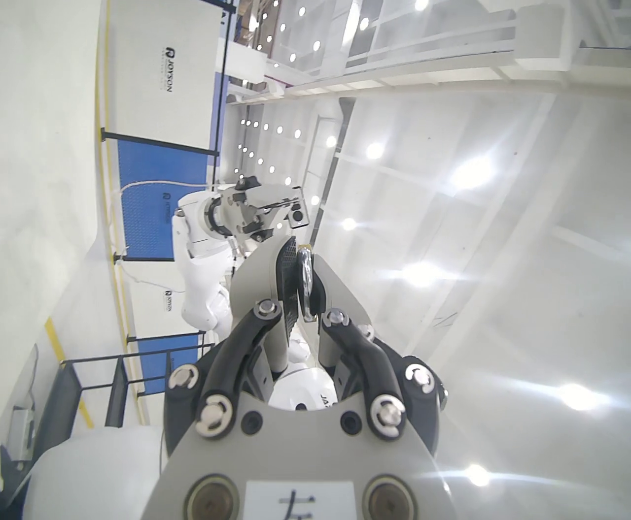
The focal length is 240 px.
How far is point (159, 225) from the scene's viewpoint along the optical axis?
3.11 metres

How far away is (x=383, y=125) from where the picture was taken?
7.77 meters

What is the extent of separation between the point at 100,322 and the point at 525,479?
26.076ft

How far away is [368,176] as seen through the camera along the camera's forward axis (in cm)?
839.1

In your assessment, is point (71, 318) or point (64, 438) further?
point (71, 318)

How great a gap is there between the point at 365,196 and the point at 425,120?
2.87 meters

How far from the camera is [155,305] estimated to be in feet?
12.60

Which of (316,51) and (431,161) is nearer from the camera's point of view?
(431,161)

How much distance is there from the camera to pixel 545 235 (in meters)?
4.26

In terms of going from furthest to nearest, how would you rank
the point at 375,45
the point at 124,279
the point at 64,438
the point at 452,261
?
the point at 375,45 > the point at 452,261 > the point at 124,279 > the point at 64,438

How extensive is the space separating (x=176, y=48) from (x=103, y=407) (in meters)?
4.14

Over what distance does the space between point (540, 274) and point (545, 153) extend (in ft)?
7.80

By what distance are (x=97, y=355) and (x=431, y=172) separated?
7909mm

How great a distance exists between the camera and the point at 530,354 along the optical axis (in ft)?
14.26

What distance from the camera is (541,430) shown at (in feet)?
13.21

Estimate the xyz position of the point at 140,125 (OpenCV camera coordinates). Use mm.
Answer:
(-1797, -1454, 2442)

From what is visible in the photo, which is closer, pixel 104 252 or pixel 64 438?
pixel 64 438

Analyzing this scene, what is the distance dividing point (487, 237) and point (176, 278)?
654.7 cm

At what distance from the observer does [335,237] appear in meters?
9.83

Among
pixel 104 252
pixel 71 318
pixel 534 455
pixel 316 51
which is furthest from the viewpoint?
pixel 316 51

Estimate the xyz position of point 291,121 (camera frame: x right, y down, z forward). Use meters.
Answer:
(-0.766, -6.826, 11.484)

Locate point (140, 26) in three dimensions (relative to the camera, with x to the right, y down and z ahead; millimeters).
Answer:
(-1566, -2205, 1991)

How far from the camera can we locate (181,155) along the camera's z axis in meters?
2.74
